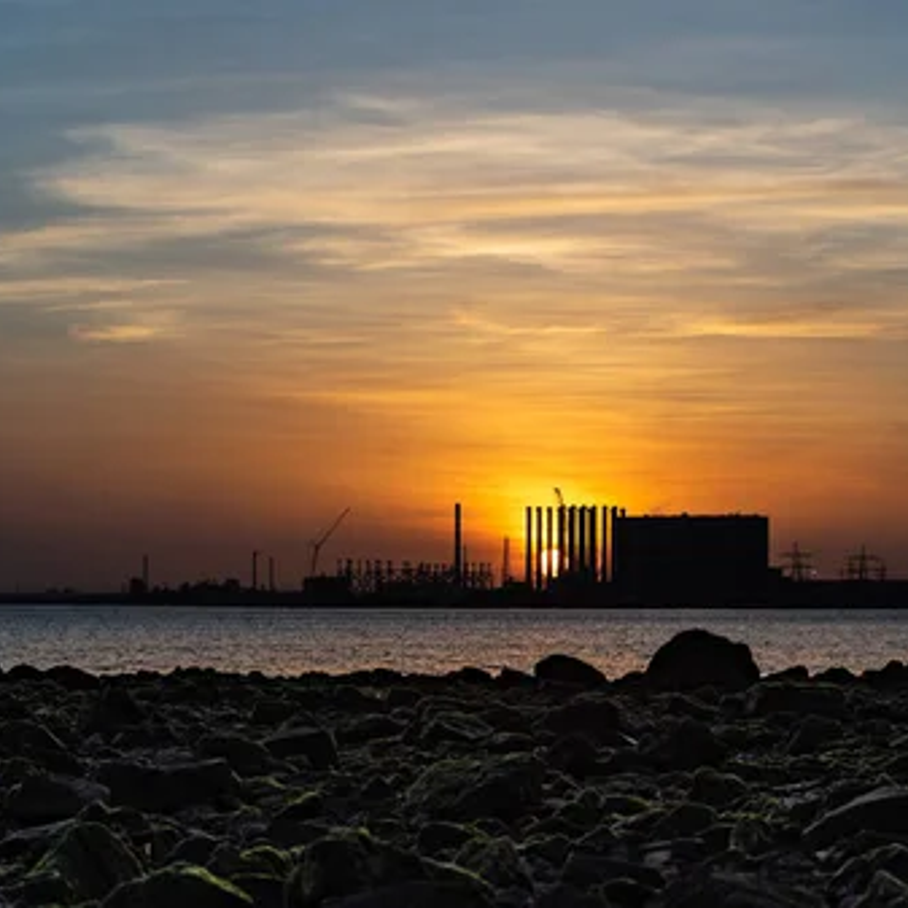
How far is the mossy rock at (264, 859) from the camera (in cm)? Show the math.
Edge pixels: (236, 860), (291, 867)
Actual span ~ 31.9 cm
Span in pixels = sqrt((291 - 236)**2 + (867 - 860)**2) = 55 px
Focal length ~ 2020 px
Depth = focal length * actual span / span in pixels = 2020 * 31.9 / 55 = 1171.6 cm
